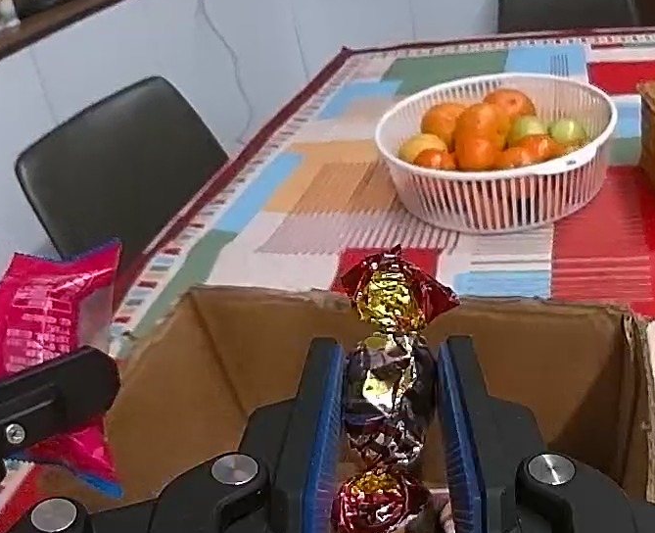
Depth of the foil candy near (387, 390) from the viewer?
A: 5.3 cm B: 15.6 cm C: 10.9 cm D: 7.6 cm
C
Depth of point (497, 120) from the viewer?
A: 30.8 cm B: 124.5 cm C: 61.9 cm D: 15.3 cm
C
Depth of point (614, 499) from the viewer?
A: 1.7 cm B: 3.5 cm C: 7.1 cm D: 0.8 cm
C
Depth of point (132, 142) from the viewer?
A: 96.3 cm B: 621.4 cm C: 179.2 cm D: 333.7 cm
A
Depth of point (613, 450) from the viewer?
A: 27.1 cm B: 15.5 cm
A
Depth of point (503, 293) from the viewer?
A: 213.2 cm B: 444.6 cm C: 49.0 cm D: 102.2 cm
C
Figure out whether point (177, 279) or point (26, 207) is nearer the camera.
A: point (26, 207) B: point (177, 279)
B
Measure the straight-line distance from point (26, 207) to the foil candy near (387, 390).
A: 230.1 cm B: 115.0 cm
B
